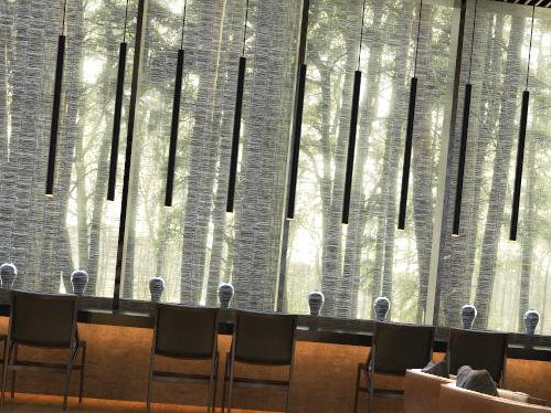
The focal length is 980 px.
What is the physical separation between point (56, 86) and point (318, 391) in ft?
10.5

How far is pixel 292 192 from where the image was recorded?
8037 mm

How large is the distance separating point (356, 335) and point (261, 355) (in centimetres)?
87

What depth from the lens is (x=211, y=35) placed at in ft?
30.8

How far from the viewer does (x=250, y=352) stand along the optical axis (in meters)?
7.17

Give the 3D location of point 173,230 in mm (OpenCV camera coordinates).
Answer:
(-2256, 551, 22097)

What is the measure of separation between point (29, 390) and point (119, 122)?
2.25 metres

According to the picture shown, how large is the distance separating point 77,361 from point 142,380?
531 mm

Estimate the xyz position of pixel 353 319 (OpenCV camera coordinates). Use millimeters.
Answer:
(745, 1076, 9228)

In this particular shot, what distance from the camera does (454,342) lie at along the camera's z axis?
724 cm

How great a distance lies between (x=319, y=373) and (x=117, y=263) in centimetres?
231

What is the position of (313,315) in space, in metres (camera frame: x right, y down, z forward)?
(0.35, 1.03, 9.22)

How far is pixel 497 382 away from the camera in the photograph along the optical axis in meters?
7.38

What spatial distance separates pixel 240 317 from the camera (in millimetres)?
7152

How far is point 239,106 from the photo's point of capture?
26.5ft

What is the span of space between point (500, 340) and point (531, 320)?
7.45 feet

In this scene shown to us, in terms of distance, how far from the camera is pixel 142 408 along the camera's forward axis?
24.4 ft

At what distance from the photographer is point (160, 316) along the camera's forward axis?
7.13 meters
